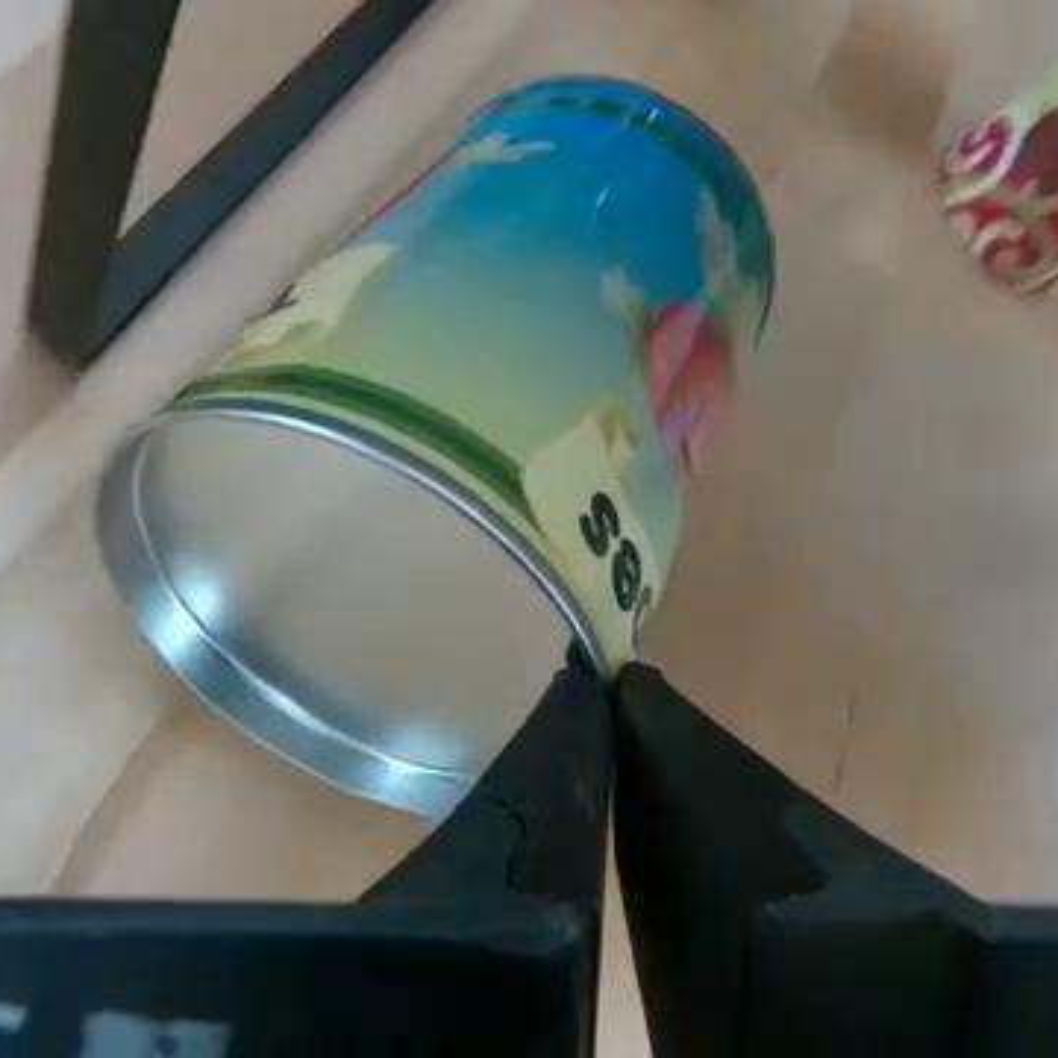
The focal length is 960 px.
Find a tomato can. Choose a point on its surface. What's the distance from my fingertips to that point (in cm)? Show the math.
Where the fingertips would meet: at (599, 705), depth ≈ 11.0 cm
Tomato can: at (401, 574), depth ≈ 14.9 cm
Forward = object depth − fingertip depth = 14.9 − 11.0 = 3.9 cm
Right of the fingertips ≈ -2.7 cm
Down from the fingertips ≈ -1.3 cm
Total distance = √(forward² + right² + down²) = √(3.9² + (-2.7)² + (-1.3)²) = 4.9 cm
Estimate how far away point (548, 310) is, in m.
0.120
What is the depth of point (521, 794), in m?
0.073
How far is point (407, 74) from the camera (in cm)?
22.4
